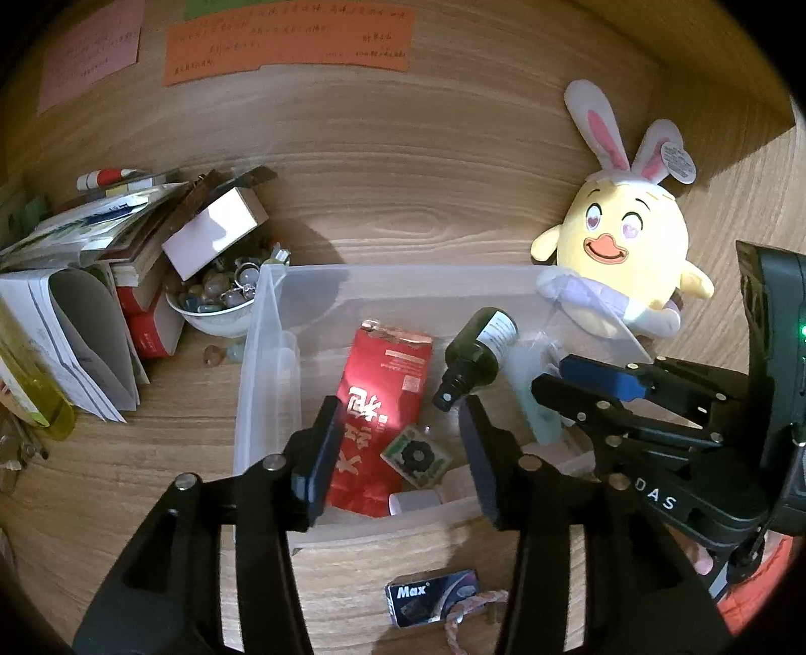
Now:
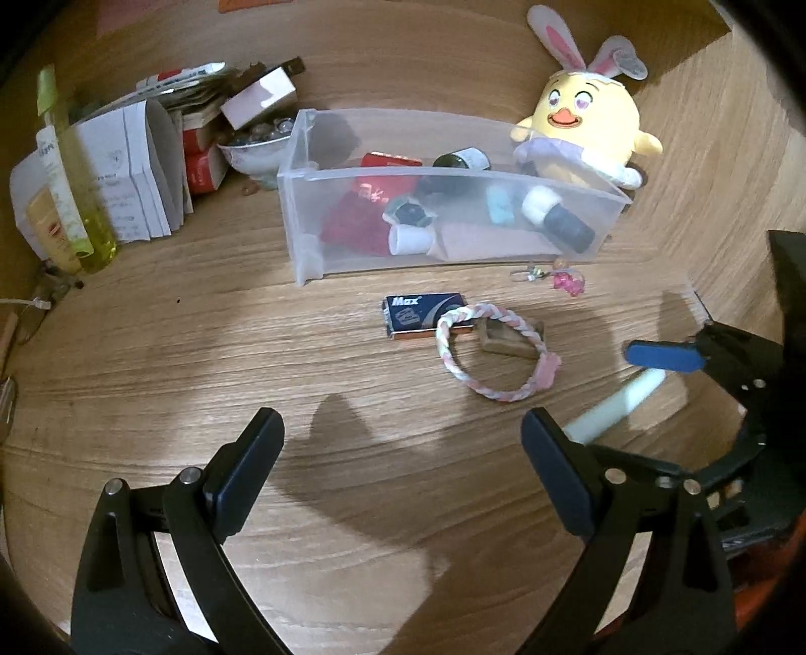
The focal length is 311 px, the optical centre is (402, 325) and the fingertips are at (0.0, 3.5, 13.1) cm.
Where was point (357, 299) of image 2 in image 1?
[356, 579]
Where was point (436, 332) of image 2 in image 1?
[444, 624]
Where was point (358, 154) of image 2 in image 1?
[347, 321]
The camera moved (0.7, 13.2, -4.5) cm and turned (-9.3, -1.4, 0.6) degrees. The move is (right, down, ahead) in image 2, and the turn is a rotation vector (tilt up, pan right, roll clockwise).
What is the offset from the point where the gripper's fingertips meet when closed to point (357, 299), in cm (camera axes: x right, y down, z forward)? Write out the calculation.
In image 1: (356, 579)
Lens distortion: too large to triangulate
Depth by eye ≈ 19.0 cm
Right of the camera = (x - centre x) × depth / focal length = (357 - 402) × 19.0 / 311 = -2.7 cm
Down from the camera = (y - centre y) × depth / focal length = (299 - 325) × 19.0 / 311 = -1.6 cm
Offset = (right, down, depth) - fingertips = (-2.7, -1.6, 19.0) - (0.0, 3.5, 13.1) = (-2.7, -5.1, 5.9) cm
Would the fingertips close on that exact spot? no
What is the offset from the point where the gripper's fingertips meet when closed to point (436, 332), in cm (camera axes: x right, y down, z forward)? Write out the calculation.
In image 1: (444, 624)
Lens distortion: too large to triangulate
Depth by eye ≈ 16.9 cm
Right of the camera = (x - centre x) × depth / focal length = (436 - 402) × 16.9 / 311 = 1.8 cm
Down from the camera = (y - centre y) × depth / focal length = (332 - 325) × 16.9 / 311 = 0.4 cm
Offset = (right, down, depth) - fingertips = (1.8, 0.4, 16.9) - (0.0, 3.5, 13.1) = (1.8, -3.1, 3.8) cm
Would the fingertips close on that exact spot? no
